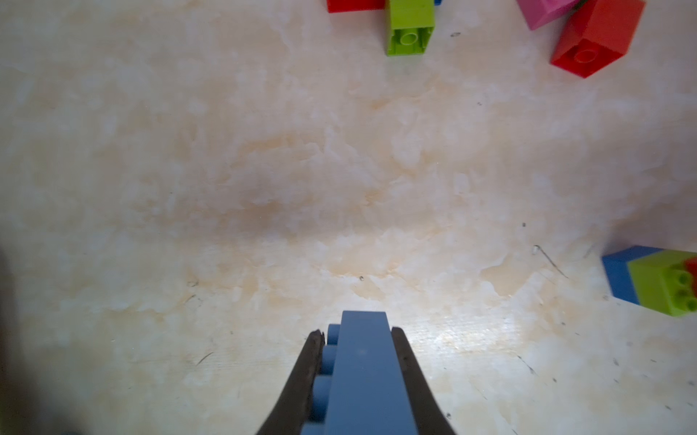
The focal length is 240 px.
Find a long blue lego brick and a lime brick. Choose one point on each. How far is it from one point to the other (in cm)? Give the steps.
Long blue lego brick: at (615, 261), depth ≈ 18.6 cm
Lime brick: at (405, 24), depth ≈ 17.3 cm
Offset in the image plane ≈ 23.0 cm
Depth offset = 18.6 − 17.3 = 1.3 cm
Straight-line distance = √(offset in the image plane² + depth offset²) = √(23.0² + 1.3²) = 23.0 cm
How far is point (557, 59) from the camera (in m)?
0.198
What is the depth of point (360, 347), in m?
0.077
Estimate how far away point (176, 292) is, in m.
0.204
